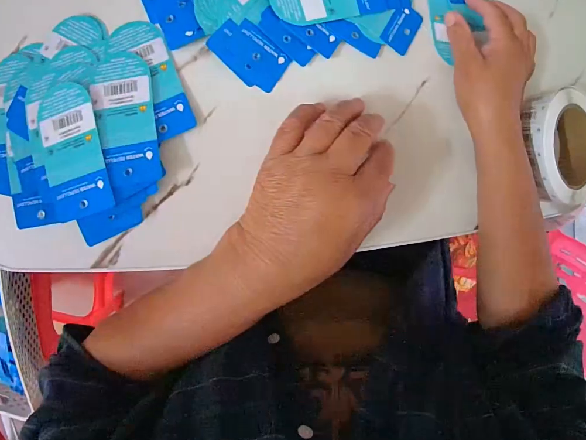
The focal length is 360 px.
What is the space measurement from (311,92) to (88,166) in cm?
17.0

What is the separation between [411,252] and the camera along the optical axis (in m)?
0.38

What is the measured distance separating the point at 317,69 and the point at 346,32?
0.126ft

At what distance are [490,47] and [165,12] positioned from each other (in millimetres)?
255

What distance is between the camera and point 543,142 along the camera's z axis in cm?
25.1

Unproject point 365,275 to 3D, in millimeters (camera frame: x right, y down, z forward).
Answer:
(74, 58, 364)

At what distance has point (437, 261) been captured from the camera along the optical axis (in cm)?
36.2

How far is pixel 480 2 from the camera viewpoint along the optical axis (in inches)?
9.64

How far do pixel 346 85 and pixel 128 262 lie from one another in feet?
0.69

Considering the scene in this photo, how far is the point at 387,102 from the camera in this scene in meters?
0.27

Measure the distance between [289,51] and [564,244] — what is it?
1008 mm

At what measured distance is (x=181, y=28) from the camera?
0.722ft

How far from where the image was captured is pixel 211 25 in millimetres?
220

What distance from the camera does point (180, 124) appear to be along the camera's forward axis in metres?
0.23

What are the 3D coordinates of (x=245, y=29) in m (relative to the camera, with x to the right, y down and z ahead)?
(-0.035, -0.133, 0.227)

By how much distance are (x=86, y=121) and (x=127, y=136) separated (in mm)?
32

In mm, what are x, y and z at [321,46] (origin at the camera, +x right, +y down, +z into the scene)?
(21, -129, 246)

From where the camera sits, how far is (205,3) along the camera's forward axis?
0.699 ft
